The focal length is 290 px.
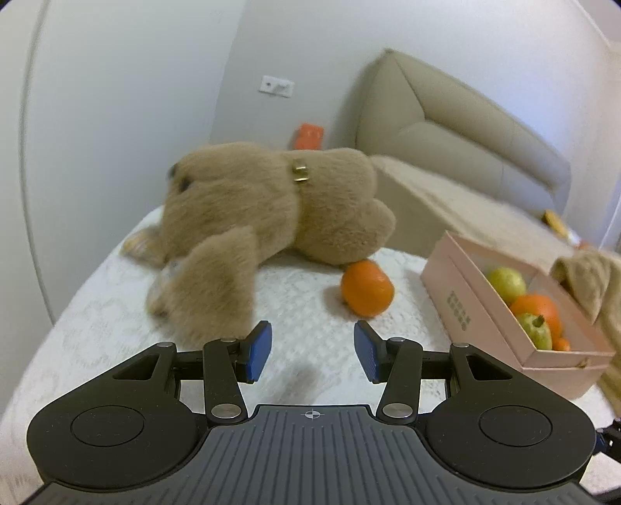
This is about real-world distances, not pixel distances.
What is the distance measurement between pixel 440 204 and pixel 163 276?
77.5 cm

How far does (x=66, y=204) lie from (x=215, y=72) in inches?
40.48

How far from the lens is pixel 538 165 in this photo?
142.9 cm

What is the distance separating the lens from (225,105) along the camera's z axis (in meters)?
1.311

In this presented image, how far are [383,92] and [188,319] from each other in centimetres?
138.7

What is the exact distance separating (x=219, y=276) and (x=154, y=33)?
2.172 feet

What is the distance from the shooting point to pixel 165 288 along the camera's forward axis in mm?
164

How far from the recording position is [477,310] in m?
0.221

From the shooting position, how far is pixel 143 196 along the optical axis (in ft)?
2.432

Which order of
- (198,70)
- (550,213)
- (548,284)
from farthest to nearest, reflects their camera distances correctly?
(550,213)
(198,70)
(548,284)

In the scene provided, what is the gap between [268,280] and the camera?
0.252 meters

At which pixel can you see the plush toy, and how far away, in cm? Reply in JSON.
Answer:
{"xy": [272, 210], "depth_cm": 20.5}

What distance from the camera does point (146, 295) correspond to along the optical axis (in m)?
0.188

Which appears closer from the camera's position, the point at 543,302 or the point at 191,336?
the point at 191,336

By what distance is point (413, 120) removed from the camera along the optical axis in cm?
125.8

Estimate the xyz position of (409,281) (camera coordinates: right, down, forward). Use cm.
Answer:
(11.3, 2.9, 32.2)

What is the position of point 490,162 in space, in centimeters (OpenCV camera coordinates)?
(103.6, -54.8, 139.7)

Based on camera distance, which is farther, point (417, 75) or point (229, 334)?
point (417, 75)

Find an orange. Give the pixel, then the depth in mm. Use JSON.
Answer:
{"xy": [367, 288], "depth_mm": 231}
